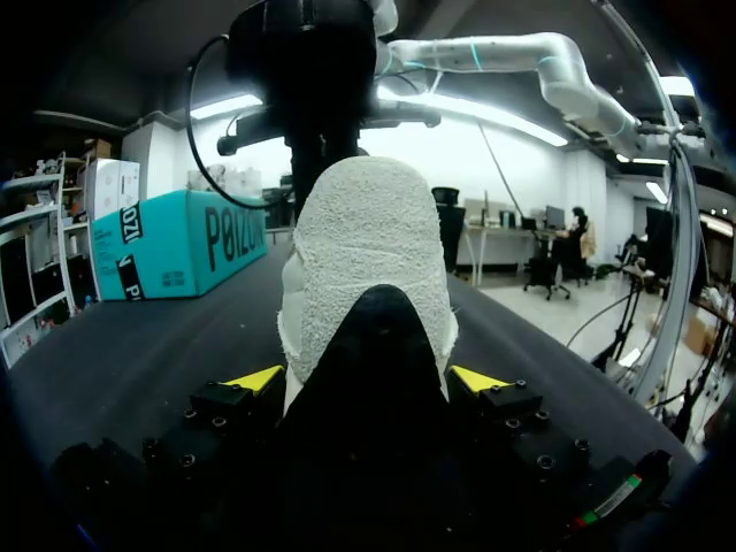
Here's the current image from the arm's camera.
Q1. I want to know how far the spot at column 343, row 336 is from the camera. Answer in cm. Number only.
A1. 8.0

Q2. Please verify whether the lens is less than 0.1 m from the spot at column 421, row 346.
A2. Yes.

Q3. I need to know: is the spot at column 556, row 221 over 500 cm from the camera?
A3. No.

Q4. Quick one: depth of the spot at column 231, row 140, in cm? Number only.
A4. 12.5

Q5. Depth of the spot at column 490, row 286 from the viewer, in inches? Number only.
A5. 109.9

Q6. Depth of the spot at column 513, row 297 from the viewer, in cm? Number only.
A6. 242.6

